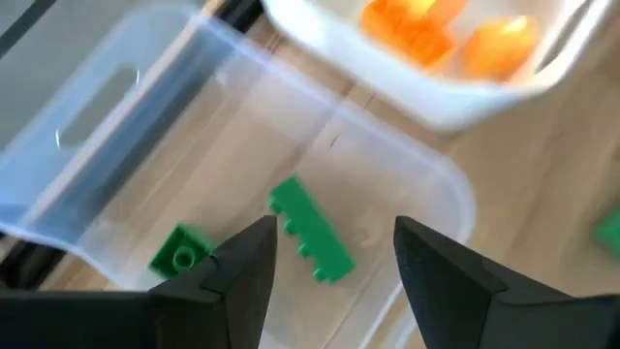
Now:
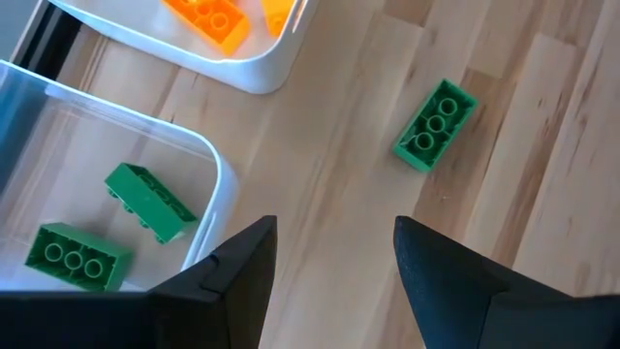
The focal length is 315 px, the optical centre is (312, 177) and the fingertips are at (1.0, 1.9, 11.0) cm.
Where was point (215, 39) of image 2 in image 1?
[423, 62]
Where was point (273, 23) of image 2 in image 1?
[487, 64]
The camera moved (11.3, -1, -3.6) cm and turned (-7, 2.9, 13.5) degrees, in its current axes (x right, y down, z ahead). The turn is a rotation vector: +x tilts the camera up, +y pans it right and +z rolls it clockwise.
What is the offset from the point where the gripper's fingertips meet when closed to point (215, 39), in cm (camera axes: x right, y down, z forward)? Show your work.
Same point in image 1: (423, 62)
Lens distortion: small
Without the rotation = (423, 62) rotated by (7, -2.9, -13.5) degrees = (376, -4)
Shift in x = 376 - 215 = 161 px
Pixels from centre = 376 - 312 = 64 px
Depth = (focal length * move right - pixels from centre * move ahead) / shift = (315 * 11.3 - 64 * (-3.6)) / 161 = (3559.5 - (-230.4)) / 161 = 3789.9 / 161 = 23.5 cm
Right of the camera = (x - centre x) * depth / focal length = (215 - 312) * 23.5 / 315 = -7.2 cm
Down from the camera = (y - centre y) * depth / focal length = (39 - 177) * 23.5 / 315 = -10.3 cm
From the fingertips = (right, down, depth) - fingertips = (-7.2, -10.3, 23.5) - (1.0, 1.9, 11.0) = (-8.2, -12.2, 12.5) cm
If I closed now, would that point be between the fingertips? no
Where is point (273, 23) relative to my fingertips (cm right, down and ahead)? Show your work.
Same point in image 1: (487, 64)
Lens distortion: small
Without the rotation = (487, 64) rotated by (7, -2.9, -13.5) degrees = (440, -16)
Shift in x = 440 - 273 = 167 px
Pixels from centre = 440 - 312 = 128 px
Depth = (focal length * move right - pixels from centre * move ahead) / shift = (315 * 11.3 - 128 * (-3.6)) / 167 = (3559.5 - (-460.8)) / 167 = 4020.3 / 167 = 24.1 cm
Right of the camera = (x - centre x) * depth / focal length = (273 - 312) * 24.1 / 315 = -3.0 cm
Down from the camera = (y - centre y) * depth / focal length = (23 - 177) * 24.1 / 315 = -11.8 cm
From the fingertips = (right, down, depth) - fingertips = (-3.0, -11.8, 24.1) - (1.0, 1.9, 11.0) = (-4.0, -13.7, 13.1) cm
If I closed now, would that point be between the fingertips? no
